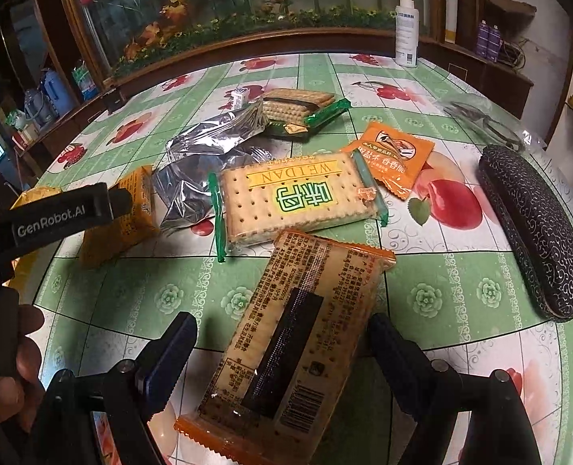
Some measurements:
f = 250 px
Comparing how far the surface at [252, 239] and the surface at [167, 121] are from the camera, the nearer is the surface at [252, 239].
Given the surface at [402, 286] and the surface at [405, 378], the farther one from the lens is the surface at [402, 286].
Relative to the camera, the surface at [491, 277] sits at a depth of 4.6 inches.
